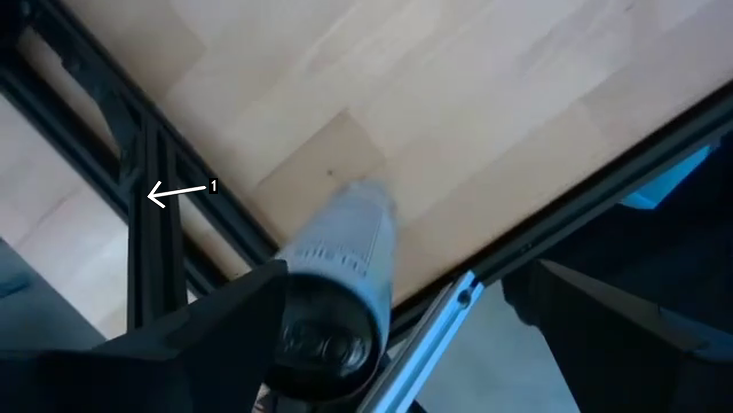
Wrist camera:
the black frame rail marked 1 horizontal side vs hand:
left
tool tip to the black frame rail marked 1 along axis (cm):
11
